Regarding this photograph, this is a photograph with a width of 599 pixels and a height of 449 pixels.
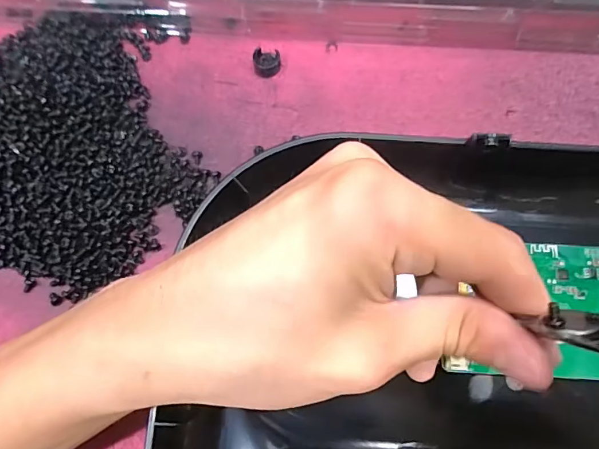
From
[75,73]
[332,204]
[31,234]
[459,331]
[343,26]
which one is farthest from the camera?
[343,26]

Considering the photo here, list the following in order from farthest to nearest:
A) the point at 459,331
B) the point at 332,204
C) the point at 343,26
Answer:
the point at 343,26 → the point at 459,331 → the point at 332,204

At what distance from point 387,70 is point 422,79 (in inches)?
0.78

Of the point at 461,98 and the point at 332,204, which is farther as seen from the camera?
the point at 461,98

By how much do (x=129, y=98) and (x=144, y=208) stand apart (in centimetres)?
6.3

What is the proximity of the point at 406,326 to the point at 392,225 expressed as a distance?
36 millimetres

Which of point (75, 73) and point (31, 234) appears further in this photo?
point (75, 73)

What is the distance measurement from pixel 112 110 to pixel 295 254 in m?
0.17

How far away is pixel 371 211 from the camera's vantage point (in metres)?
0.11

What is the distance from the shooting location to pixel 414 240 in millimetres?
111

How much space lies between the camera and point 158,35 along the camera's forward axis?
0.25 meters

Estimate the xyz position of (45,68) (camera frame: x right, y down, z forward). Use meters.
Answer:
(-0.128, -0.078, 0.228)

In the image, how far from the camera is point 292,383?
0.12 meters

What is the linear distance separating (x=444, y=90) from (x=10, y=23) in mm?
246

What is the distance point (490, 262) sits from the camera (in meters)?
0.12

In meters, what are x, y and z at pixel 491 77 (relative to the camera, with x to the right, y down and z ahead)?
(0.105, -0.081, 0.249)

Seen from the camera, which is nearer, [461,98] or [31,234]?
[31,234]

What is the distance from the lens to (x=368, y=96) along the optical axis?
245 mm

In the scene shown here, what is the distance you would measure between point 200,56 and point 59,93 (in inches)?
2.95

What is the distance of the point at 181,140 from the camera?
0.24m

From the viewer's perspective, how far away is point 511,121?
241 millimetres

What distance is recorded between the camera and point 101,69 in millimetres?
238

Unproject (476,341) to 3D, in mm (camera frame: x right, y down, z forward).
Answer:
(51, 33, 129)
